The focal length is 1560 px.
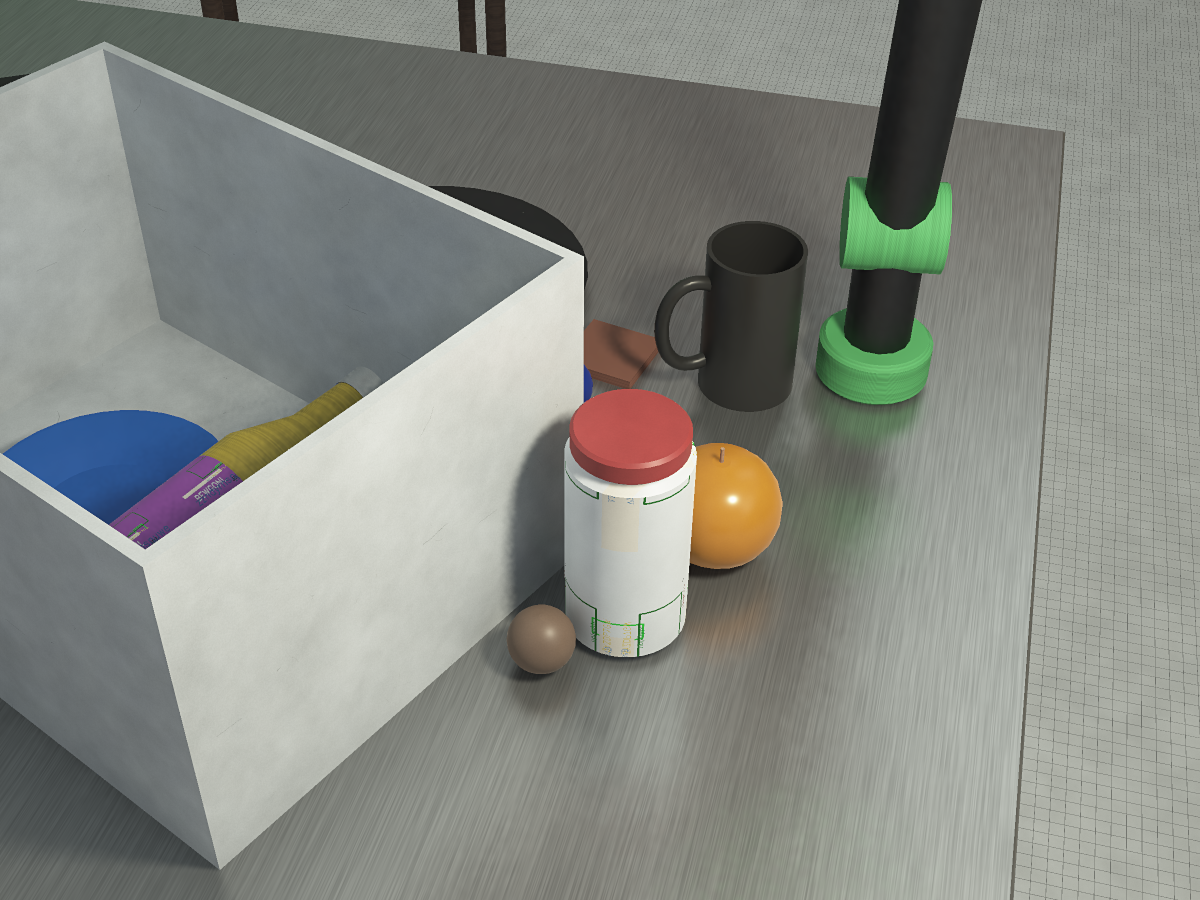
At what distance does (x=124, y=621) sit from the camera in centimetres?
70.4

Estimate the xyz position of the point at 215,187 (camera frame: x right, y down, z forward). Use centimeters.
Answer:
(-25.0, -17.1, 101.6)

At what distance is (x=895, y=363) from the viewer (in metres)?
1.074

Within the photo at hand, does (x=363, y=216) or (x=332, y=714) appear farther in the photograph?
(x=363, y=216)

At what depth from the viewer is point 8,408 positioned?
1075mm

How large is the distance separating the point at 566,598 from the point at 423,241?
0.735 ft

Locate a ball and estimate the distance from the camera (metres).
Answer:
(541, 639), 0.878 metres

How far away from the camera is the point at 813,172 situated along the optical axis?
4.369 feet

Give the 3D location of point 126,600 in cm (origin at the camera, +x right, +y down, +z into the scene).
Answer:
(-20.9, 6.6, 68.9)

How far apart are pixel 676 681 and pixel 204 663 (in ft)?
0.959

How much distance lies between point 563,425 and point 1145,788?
1010mm

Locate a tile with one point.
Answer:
(617, 353)

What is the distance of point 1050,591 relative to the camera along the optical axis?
6.052 feet

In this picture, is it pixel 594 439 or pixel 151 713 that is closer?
pixel 151 713

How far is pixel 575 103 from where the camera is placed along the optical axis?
141.8 cm

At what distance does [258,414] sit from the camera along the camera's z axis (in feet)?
3.524

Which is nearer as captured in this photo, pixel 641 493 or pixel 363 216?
pixel 641 493

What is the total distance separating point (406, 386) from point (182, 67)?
0.832 m

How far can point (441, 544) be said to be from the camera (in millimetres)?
844
